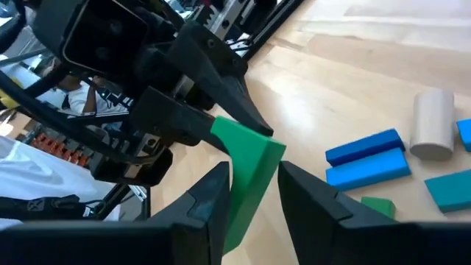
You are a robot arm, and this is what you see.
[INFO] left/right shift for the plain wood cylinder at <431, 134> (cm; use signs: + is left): -15.8
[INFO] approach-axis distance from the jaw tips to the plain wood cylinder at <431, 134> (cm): 9.3
